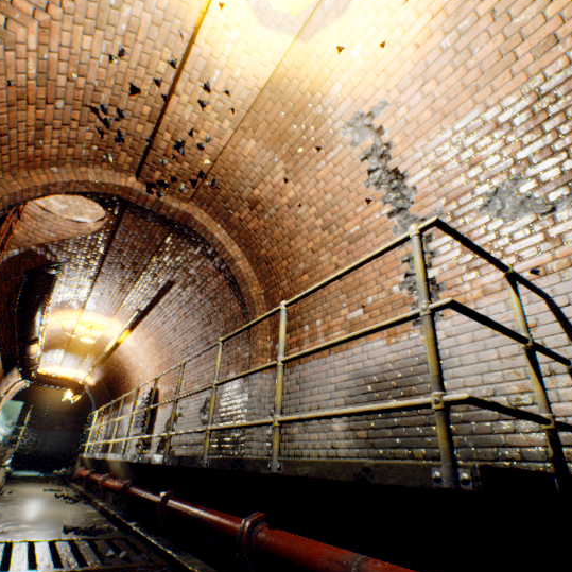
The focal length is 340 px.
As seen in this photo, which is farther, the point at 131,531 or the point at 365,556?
the point at 131,531

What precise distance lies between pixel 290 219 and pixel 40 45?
10.5ft

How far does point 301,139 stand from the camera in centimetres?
434

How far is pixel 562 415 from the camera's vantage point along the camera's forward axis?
7.53 ft

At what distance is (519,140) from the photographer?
3.02 meters

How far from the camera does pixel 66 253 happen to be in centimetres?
682

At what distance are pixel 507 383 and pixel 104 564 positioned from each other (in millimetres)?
3841

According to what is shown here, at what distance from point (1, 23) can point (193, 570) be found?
4.83 meters

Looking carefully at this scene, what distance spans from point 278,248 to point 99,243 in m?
3.96

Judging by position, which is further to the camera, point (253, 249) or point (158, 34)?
point (253, 249)

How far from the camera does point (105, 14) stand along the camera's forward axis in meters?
3.22

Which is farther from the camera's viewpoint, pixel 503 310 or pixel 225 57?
pixel 225 57

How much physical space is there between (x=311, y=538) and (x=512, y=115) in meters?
3.62

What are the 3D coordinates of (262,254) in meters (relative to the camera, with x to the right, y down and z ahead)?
(-0.40, -0.51, 5.68)

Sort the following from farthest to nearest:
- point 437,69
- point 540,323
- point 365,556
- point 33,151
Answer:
1. point 33,151
2. point 437,69
3. point 540,323
4. point 365,556

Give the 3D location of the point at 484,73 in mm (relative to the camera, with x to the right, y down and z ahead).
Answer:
(1700, -1813, 3115)

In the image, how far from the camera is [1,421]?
15315 mm

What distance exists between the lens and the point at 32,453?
20266mm

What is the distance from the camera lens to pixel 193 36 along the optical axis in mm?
3615

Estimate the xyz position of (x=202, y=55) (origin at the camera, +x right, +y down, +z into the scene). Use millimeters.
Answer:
(-882, -2381, 3662)

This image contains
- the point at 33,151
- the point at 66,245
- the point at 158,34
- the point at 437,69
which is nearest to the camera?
the point at 437,69

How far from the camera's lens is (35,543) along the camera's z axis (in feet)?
11.0

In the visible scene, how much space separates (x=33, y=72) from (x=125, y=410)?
1275 cm
